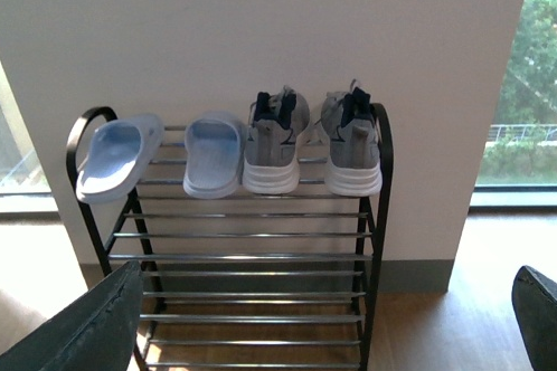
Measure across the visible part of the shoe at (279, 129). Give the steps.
Real size ≈ 15.9 cm
Opposite edges: (268, 194), (287, 86)
Apparent size = √((287 − 268)² + (194 − 86)²) = 110 px
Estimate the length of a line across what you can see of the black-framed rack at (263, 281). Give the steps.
Real size ≈ 46.3 cm
Opposite edges: (92, 242), (384, 238)
Apparent size = √((384 − 92)² + (242 − 238)²) = 292 px
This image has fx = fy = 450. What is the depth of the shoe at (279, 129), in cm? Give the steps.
Distance from the camera = focal length × real size ÷ apparent size = 450 × 15.9 ÷ 110 = 65.0 cm
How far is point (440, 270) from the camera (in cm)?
101.3
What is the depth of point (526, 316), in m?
0.094
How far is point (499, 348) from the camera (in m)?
0.967
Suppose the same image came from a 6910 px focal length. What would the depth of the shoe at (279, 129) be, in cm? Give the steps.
Distance from the camera = focal length × real size ÷ apparent size = 6910 × 15.9 ÷ 110 = 998.8 cm
